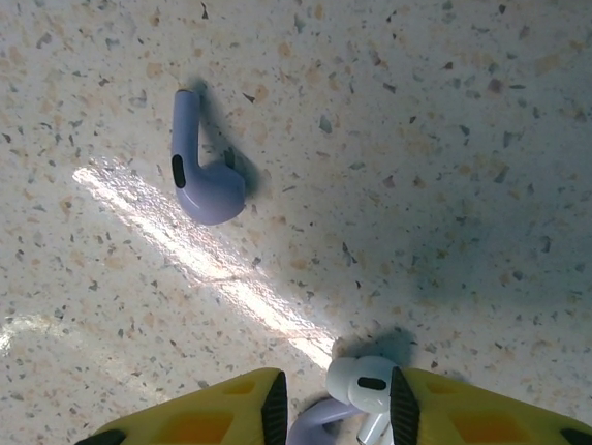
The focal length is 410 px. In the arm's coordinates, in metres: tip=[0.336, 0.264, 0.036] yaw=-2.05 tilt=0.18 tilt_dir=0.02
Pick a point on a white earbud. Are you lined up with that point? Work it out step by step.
White earbud: at (362, 383)
Spot straight below the gripper: (345, 329)
Error right in the image ~ 0.005 m
Error up in the image ~ -0.011 m
Image right, in the arm's axes = (cos(yaw), sin(yaw)) = (cos(-2.05), sin(-2.05)) = (-0.461, -0.887)
Image up, in the arm's axes = (-sin(yaw), cos(yaw)) = (0.887, -0.461)
Move = error right * image right + error up * image up = 0.005 * (-0.461, -0.887) + (-0.011) * (0.887, -0.461) = (-0.012, 0.001) m
Goal = tip + move = (0.336, 0.264) + (-0.012, 0.001) = (0.324, 0.265) m
Length of the move = sqrt((-0.012)**2 + 0.001**2) = 0.012 m
Lined up (within 0.02 m)? 0.012 < 0.02, so yes
